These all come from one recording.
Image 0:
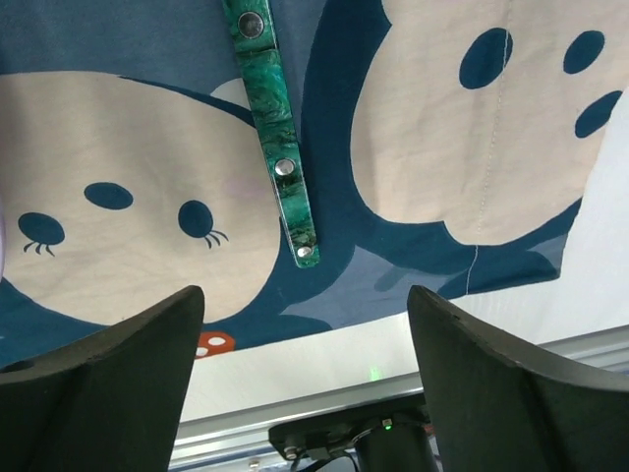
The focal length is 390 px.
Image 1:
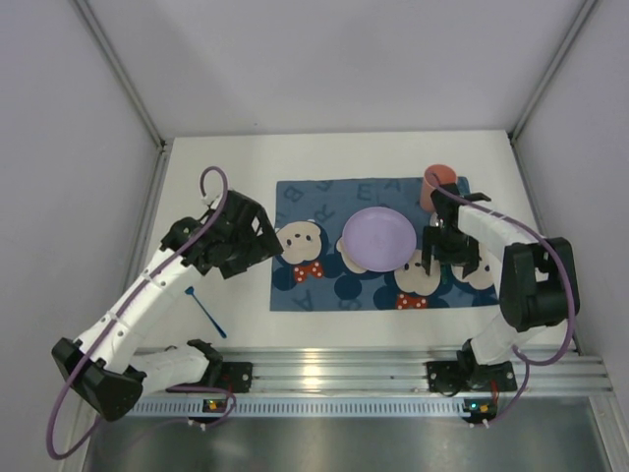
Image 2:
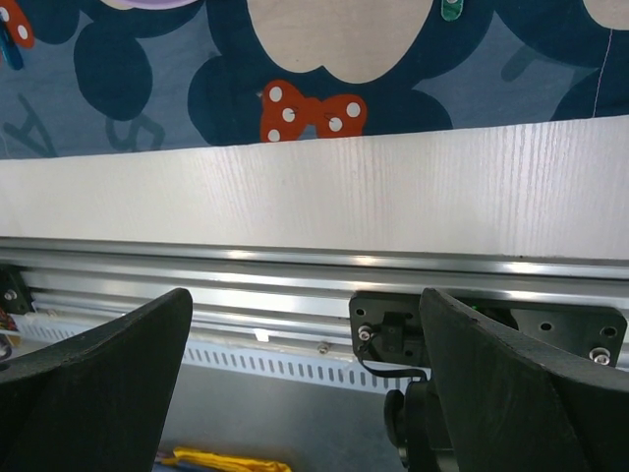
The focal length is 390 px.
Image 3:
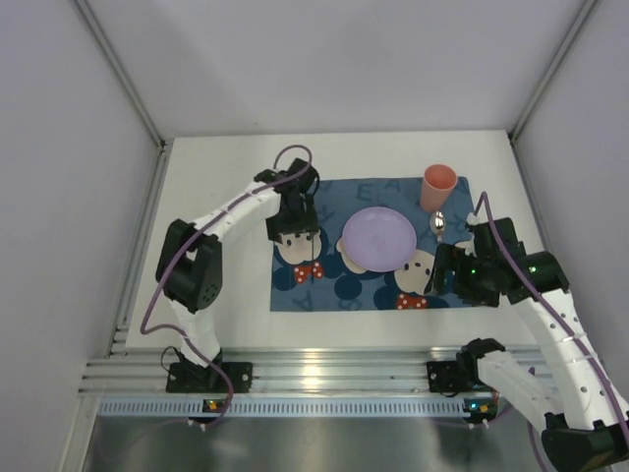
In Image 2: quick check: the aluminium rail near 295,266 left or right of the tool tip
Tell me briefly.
Left, as far as I can tell.

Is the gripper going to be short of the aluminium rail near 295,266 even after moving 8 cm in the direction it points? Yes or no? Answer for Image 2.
Yes.

